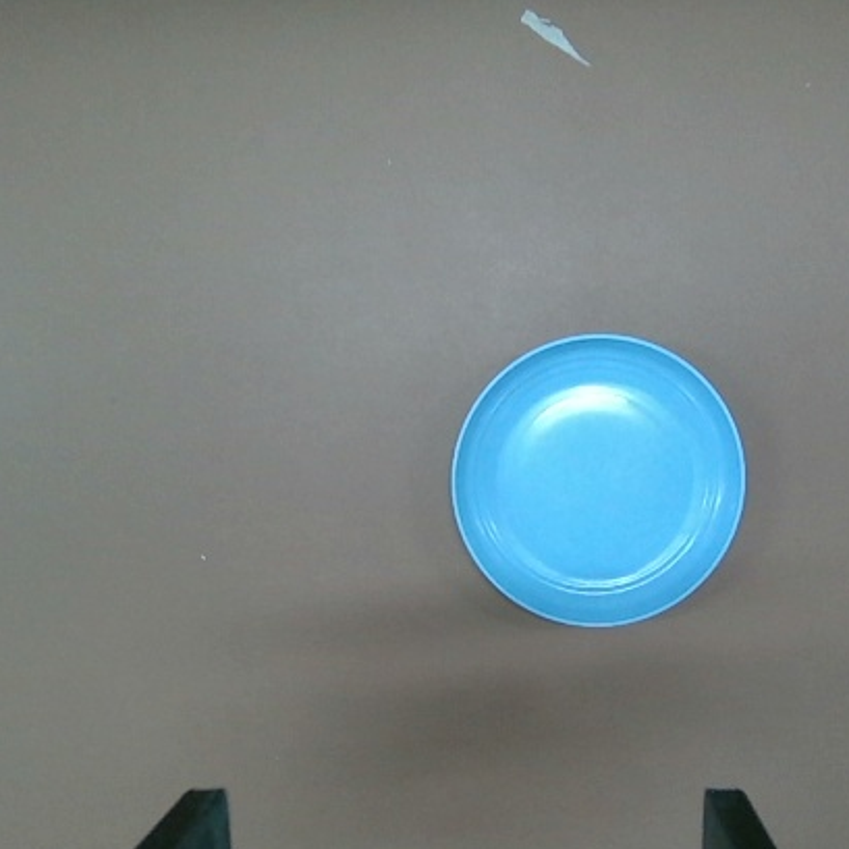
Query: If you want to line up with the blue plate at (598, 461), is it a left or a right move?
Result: right
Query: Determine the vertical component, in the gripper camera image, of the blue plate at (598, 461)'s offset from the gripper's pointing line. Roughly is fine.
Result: up by 6 centimetres
